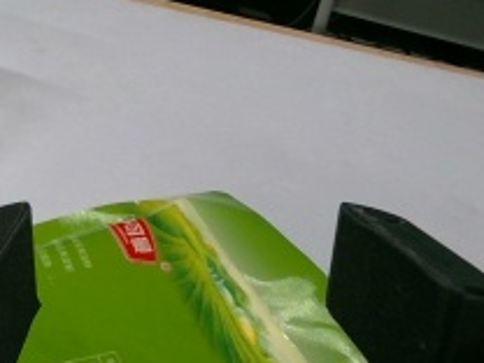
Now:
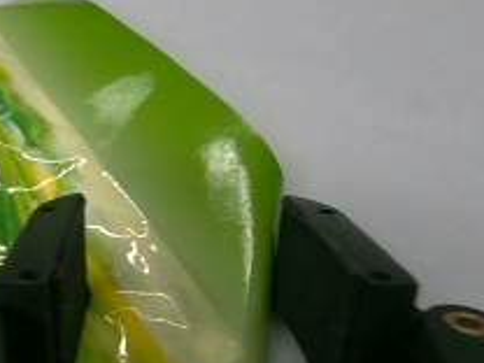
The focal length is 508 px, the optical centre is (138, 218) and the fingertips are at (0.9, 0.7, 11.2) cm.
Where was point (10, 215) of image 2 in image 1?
[230, 346]
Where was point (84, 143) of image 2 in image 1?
[267, 310]
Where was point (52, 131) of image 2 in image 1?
[248, 298]
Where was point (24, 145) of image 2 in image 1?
[234, 305]
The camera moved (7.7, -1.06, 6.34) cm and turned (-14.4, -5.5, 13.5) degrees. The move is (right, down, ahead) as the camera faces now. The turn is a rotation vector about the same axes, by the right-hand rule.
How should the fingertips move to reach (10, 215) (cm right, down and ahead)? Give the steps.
Same point in image 1: (230, 346)
Lens distortion: small
With the camera's turn undone = (230, 346) rotated by (14.4, 5.5, -13.5) degrees = (291, 188)
Disparity in x = 291 − 10 = 281 px
Pixels from centre = 291 − 138 = 153 px
Depth = (focal length × move right − pixels from centre × move ahead) / disparity = (508 × 7.7 − 153 × 6.34) / 281 = (3911.6 − 970.02) / 281 = 2941.58 / 281 = 10.5 cm
Right of the camera = (x − centre x) × depth / focal length = (10 − 138) × 10.5 / 508 = -2.6 cm
Down from the camera = (y − centre y) × depth / focal length = (215 − 218) × 10.5 / 508 = -0.1 cm
From the fingertips = (right, down, depth) − fingertips = (-2.6, -0.1, 10.5) − (0.9, 0.7, 11.2) = (-3.5, -0.8, -0.7) cm
Is that point where the fingertips would close? maybe
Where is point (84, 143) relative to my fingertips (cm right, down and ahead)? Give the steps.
Same point in image 1: (267, 310)
Lens distortion: small
With the camera's turn undone = (267, 310) rotated by (14.4, 5.5, -13.5) degrees = (323, 144)
Disparity in x = 323 − 84 = 239 px
Pixels from centre = 323 − 138 = 185 px
Depth = (focal length × move right − pixels from centre × move ahead) / disparity = (508 × 7.7 − 185 × 6.34) / 239 = (3911.6 − 1172.9) / 239 = 2738.7 / 239 = 11.5 cm
Right of the camera = (x − centre x) × depth / focal length = (84 − 138) × 11.5 / 508 = -1.2 cm
Down from the camera = (y − centre y) × depth / focal length = (143 − 218) × 11.5 / 508 = -1.7 cm
From the fingertips = (right, down, depth) − fingertips = (-1.2, -1.7, 11.5) − (0.9, 0.7, 11.2) = (-2.1, -2.4, 0.3) cm
Is that point where the fingertips would close? no
